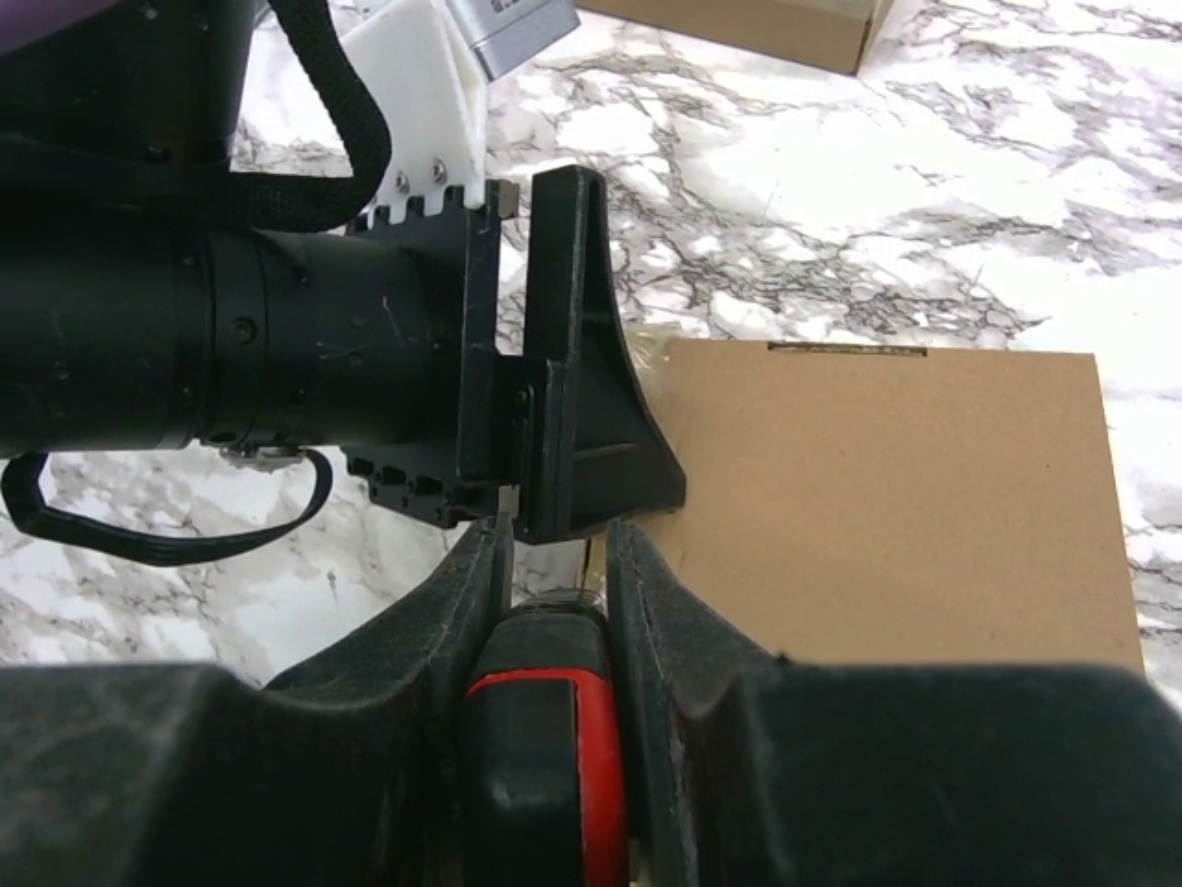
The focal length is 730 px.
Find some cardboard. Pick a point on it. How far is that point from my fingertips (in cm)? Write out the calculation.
Where the fingertips would meet: at (568, 544), depth ≈ 14.9 cm
Cardboard: at (900, 507), depth ≈ 25.3 cm
Forward = object depth - fingertip depth = 25.3 - 14.9 = 10.4 cm
Right of the fingertips ≈ 11.2 cm
Down from the fingertips ≈ 0.1 cm
Distance = sqrt(forward^2 + right^2 + down^2) = sqrt(10.4^2 + 11.2^2 + 0.1^2) = 15.3 cm
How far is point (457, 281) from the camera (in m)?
0.18
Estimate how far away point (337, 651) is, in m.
0.08
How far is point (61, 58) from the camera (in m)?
0.11
